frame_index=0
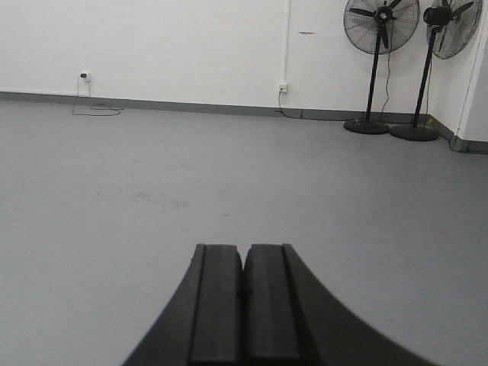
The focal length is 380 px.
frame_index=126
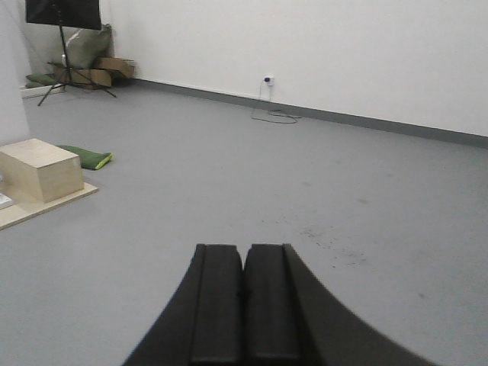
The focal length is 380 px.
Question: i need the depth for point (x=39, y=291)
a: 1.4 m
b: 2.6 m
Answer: a

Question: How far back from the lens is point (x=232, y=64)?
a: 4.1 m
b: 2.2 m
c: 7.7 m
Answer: a

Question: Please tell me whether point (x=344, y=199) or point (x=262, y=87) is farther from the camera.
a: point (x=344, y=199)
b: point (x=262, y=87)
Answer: b

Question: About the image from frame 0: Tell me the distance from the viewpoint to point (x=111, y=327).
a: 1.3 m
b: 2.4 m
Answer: a

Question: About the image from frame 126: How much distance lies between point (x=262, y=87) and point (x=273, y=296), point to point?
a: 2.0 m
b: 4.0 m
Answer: b

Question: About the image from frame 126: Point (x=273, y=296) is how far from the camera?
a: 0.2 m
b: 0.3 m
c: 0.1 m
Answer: c

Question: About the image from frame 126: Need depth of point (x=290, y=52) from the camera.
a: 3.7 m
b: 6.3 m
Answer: a

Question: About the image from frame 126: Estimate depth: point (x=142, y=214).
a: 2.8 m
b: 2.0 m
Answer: b

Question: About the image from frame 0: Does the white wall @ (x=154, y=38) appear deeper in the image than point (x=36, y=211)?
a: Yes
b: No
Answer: a

